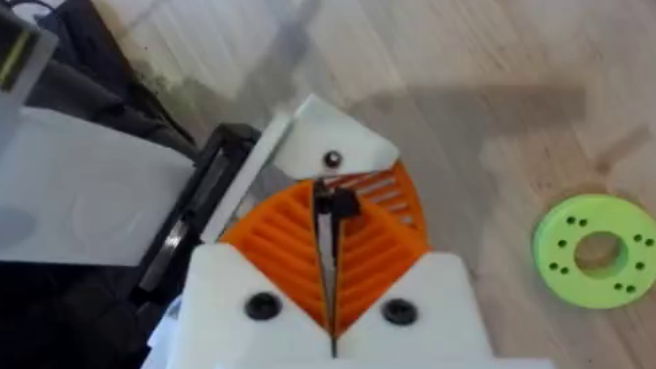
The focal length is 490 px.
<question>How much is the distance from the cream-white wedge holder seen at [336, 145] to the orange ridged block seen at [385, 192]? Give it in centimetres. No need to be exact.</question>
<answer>4</answer>
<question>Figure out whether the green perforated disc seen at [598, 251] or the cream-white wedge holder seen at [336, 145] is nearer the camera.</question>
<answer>cream-white wedge holder</answer>
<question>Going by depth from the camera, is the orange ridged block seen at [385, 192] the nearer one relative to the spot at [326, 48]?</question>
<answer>yes</answer>
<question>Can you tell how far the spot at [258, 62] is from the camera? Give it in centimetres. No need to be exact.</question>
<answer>41</answer>
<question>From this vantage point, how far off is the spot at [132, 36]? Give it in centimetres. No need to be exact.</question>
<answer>42</answer>
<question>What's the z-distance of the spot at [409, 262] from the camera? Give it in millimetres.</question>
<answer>163</answer>
